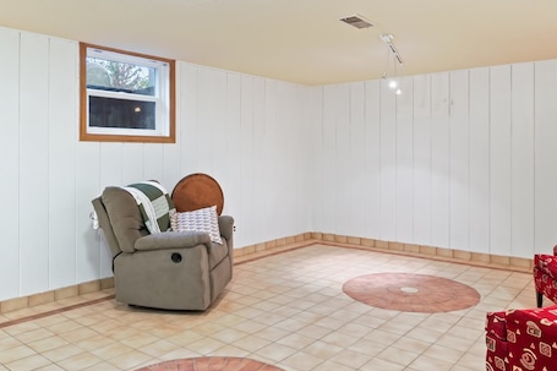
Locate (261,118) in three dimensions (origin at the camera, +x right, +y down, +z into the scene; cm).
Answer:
(-23, -92, 606)

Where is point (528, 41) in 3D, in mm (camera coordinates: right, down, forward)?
(2274, -1315, 3954)

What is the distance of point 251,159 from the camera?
19.5 feet

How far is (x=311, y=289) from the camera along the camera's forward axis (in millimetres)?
4434

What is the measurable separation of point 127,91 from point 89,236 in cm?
151

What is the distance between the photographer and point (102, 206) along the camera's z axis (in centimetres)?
377

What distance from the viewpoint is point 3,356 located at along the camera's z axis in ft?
9.80

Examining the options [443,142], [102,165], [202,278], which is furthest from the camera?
[443,142]

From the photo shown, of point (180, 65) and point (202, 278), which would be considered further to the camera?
point (180, 65)

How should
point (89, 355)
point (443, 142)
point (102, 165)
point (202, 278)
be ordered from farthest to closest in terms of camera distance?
point (443, 142), point (102, 165), point (202, 278), point (89, 355)

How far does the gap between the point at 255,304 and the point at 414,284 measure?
5.44 feet

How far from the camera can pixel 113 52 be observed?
14.3 ft

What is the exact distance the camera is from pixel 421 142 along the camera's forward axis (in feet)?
19.0

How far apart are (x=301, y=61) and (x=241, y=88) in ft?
3.58

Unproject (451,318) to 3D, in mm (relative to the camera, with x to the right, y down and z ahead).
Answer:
(1371, 1054, 3598)

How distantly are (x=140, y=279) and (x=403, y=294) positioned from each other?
2.36 metres

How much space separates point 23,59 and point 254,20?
6.56 ft

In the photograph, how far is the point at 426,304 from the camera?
3.95 meters

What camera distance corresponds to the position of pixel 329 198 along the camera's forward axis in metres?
6.79

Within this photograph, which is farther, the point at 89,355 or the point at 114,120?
the point at 114,120

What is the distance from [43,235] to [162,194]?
105 centimetres

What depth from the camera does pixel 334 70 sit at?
5.43 m

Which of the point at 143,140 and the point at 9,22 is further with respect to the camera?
the point at 143,140
